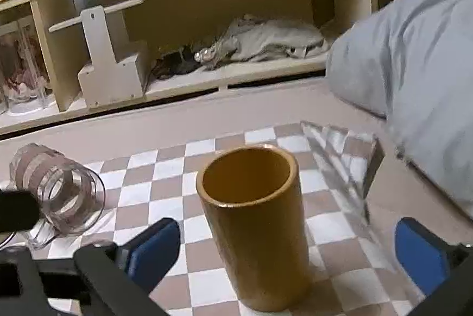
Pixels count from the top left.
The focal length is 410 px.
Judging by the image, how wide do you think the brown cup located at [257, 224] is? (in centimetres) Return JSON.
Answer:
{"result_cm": 6.4}
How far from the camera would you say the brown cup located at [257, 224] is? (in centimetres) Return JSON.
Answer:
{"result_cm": 25.2}
